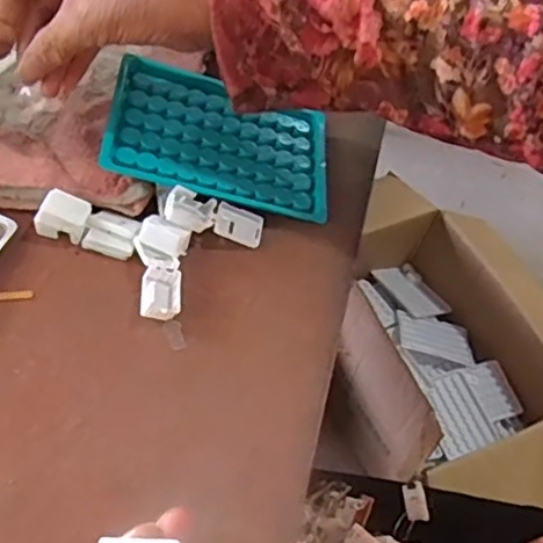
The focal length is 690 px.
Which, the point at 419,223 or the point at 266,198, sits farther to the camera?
the point at 419,223

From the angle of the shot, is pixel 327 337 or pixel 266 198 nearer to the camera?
pixel 327 337

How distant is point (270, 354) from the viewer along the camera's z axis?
35.3cm

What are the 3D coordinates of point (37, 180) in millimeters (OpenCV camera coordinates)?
(-131, -51, 385)

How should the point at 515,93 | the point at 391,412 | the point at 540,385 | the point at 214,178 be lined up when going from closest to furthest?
1. the point at 515,93
2. the point at 214,178
3. the point at 391,412
4. the point at 540,385

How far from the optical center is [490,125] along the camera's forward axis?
35.0 centimetres

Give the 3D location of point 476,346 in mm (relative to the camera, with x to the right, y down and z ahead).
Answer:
(346, 128, 1199)

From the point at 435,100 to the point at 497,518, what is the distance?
326mm

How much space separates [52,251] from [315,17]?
18.3cm

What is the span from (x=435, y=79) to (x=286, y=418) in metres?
0.18

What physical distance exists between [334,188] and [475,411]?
787mm

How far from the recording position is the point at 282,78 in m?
0.37

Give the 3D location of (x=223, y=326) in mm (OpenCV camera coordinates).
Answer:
(-25, 29, 359)

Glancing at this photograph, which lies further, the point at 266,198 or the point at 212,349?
the point at 266,198

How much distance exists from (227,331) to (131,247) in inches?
2.83

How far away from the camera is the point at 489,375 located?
45.09 inches

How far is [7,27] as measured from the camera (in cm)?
37.0

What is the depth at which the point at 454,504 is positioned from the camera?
523 millimetres

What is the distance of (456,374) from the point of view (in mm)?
1134

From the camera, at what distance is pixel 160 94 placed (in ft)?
1.38

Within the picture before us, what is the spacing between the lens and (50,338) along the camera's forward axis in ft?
1.14

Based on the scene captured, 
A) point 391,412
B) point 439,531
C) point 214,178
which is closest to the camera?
point 214,178

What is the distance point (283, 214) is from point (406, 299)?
0.86 m
